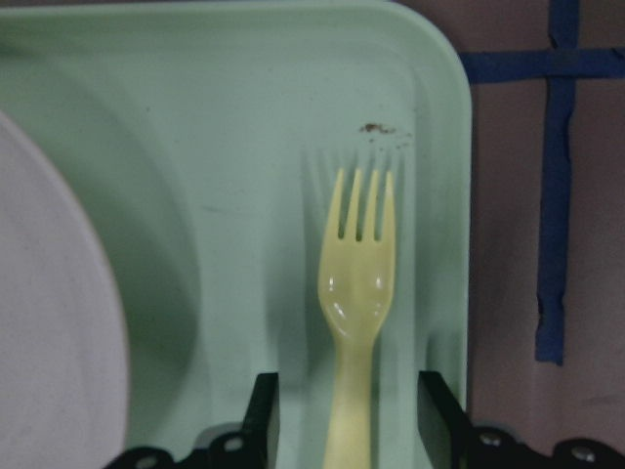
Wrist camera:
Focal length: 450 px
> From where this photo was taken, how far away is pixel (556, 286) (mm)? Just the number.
159
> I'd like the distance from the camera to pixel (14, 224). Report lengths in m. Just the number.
0.152
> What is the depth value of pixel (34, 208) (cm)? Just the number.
14.9
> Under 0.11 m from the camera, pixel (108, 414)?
no
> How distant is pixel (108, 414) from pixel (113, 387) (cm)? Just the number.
1.3
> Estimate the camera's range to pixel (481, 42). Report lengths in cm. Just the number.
15.0
